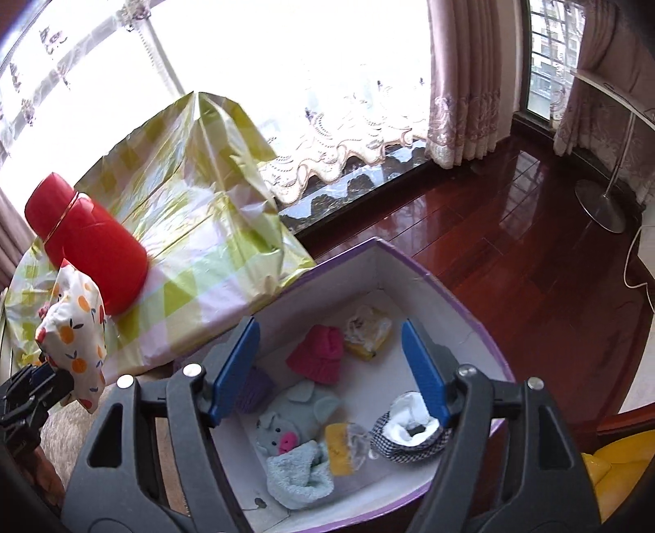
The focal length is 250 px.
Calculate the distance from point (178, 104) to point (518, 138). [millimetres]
Measured in 3D, the distance from point (178, 104) to point (518, 138) is 1960 millimetres.
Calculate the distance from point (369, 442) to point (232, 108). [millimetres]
Measured in 3D, the distance from point (369, 442) to point (232, 108) is 542 millimetres.
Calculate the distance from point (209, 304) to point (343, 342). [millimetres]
Measured in 3D, the distance from point (209, 304) to point (343, 342) is 163 millimetres.
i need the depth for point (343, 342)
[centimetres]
The camera is separated from point (343, 342) by 29.4 centimetres.
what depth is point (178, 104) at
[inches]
Seen from the camera, point (178, 104) lies at a depth of 19.5 inches.
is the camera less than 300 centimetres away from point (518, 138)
yes
